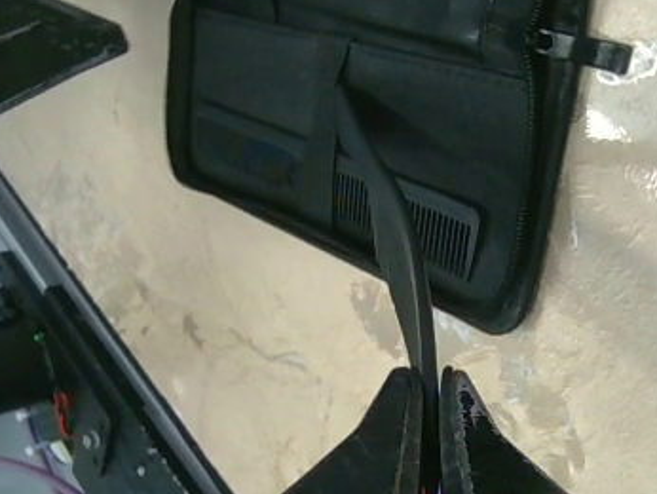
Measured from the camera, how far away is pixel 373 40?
0.29 meters

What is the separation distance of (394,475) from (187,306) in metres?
0.37

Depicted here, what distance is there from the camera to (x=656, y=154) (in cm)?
21.3

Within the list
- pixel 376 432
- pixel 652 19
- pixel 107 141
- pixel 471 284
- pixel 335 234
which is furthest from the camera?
pixel 107 141

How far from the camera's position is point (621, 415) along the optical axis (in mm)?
236

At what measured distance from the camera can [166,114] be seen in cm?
39.7

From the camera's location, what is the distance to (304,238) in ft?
1.10

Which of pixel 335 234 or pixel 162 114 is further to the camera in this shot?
pixel 162 114

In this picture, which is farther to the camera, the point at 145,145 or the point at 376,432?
the point at 145,145

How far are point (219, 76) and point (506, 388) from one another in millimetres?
200

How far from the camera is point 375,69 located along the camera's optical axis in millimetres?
286

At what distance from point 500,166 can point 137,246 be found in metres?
0.30

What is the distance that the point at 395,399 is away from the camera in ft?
0.39

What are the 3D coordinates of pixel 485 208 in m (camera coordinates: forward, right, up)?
(0.255, 0.054, 0.013)

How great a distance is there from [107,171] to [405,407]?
16.29 inches

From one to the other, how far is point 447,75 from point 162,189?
0.23 meters

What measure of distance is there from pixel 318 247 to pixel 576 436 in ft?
0.48

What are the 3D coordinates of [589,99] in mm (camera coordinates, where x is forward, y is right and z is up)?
(228, 82, 46)

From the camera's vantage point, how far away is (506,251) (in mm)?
249

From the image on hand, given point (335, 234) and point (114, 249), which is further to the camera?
point (114, 249)

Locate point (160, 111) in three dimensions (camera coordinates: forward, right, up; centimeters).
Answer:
(43.2, -9.0, 7.4)

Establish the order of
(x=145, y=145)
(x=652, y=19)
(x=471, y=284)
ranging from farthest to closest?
(x=145, y=145), (x=471, y=284), (x=652, y=19)

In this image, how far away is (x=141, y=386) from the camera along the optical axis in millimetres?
525
